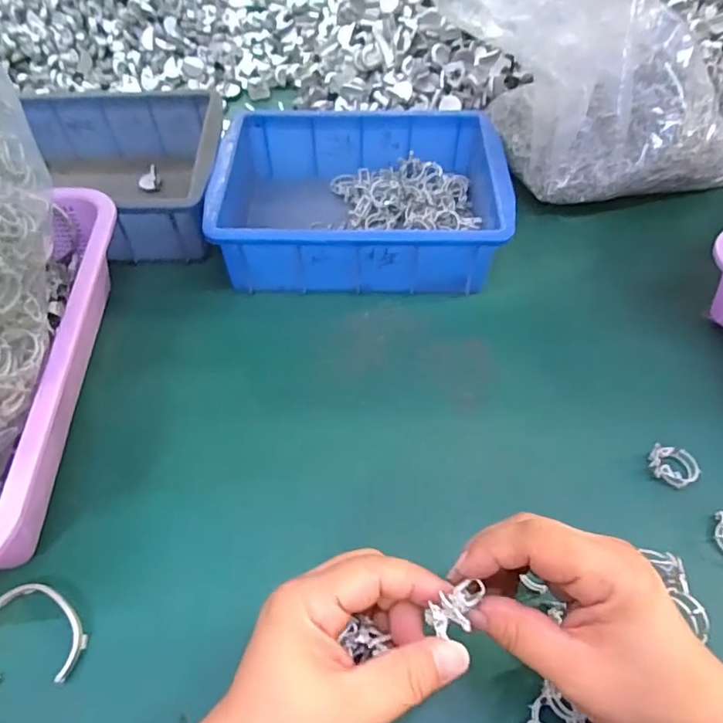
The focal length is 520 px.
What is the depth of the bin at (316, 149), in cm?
46.9
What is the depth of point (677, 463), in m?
0.353
